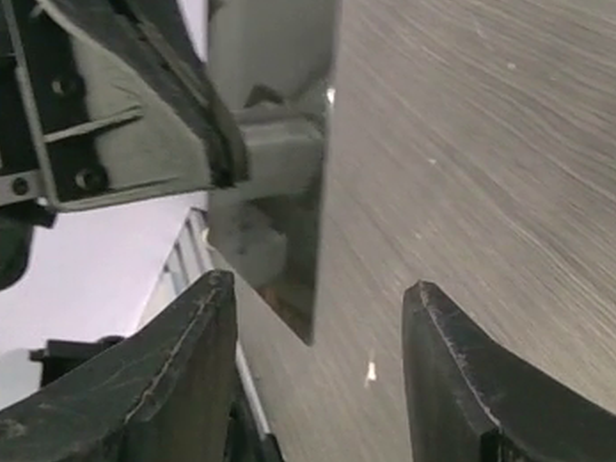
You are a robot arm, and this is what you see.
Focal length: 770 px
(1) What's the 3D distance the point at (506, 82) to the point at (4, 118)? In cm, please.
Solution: Straight-line distance, the point at (506, 82) to the point at (4, 118): 26.2 centimeters.
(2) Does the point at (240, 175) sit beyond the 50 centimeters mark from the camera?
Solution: Nope.
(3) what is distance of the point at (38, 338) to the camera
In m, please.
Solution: The distance from the camera to the point at (38, 338) is 0.833 meters.
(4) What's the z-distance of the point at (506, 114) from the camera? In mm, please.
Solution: The point at (506, 114) lies at roughly 399 millimeters from the camera.
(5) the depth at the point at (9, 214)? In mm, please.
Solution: The point at (9, 214) is at a depth of 334 millimeters.
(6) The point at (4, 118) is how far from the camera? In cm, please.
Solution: From the viewpoint of this photo, the point at (4, 118) is 24.9 centimeters away.
